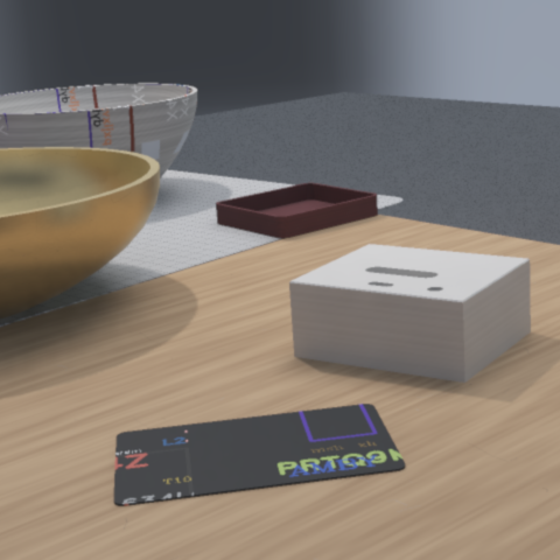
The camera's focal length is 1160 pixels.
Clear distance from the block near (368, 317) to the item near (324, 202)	14.8 cm
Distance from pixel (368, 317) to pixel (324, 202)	29.4 cm
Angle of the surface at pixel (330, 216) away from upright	0 degrees
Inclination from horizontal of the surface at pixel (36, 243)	73 degrees
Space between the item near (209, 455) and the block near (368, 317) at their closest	3.2 cm
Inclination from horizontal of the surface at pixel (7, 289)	40 degrees
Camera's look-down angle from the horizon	15 degrees
